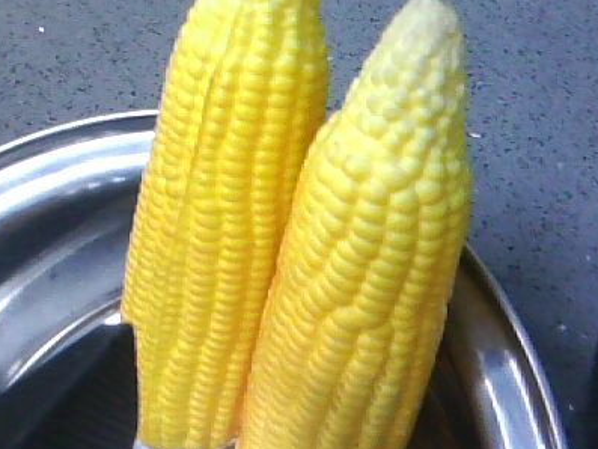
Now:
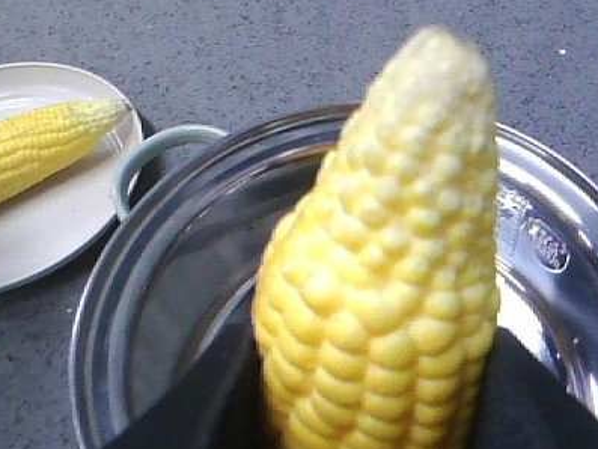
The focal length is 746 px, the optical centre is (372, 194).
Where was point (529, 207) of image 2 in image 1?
hidden
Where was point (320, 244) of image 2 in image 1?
moved
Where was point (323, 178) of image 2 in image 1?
moved
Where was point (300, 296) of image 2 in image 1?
moved
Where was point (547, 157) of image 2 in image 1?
hidden
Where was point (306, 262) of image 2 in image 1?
moved
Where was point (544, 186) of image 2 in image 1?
hidden
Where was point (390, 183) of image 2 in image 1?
moved
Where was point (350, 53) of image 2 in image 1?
[167, 9]
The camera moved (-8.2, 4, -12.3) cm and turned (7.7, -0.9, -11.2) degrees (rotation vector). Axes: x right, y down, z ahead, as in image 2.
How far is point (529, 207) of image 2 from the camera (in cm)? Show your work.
In image 1: hidden, so can't triangulate
Depth by eye ~ 34.9 cm
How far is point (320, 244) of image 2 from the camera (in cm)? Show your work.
In image 1: it moved, so can't triangulate
Depth by eye ~ 10.5 cm
